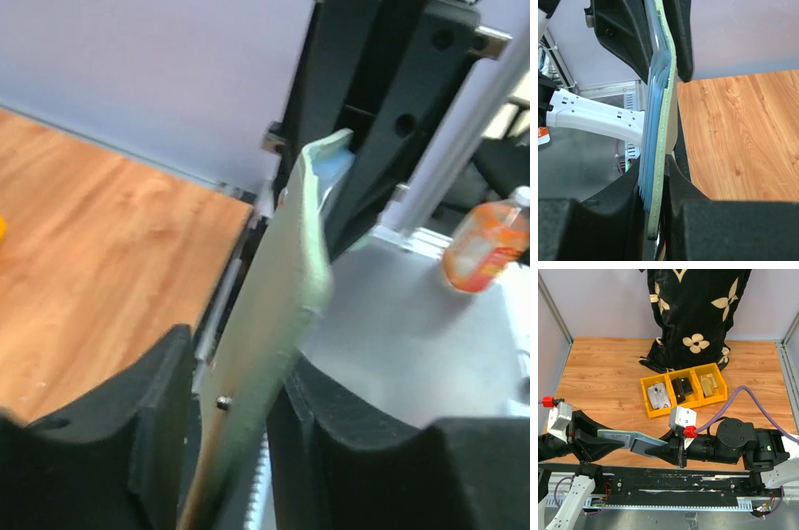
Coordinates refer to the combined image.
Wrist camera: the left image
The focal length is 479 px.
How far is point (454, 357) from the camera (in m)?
0.749
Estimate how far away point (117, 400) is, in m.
0.085
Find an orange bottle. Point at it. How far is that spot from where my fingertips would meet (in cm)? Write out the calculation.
Where the fingertips would meet: pixel (221, 329), depth ≈ 14.9 cm
Orange bottle: pixel (487, 238), depth ≈ 77.7 cm
Forward = object depth - fingertip depth = 77.7 - 14.9 = 62.8 cm
Right of the fingertips ≈ 43.3 cm
Down from the fingertips ≈ -7.1 cm
Total distance = √(forward² + right² + down²) = √(62.8² + 43.3² + (-7.1)²) = 76.6 cm
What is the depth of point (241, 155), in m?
0.945
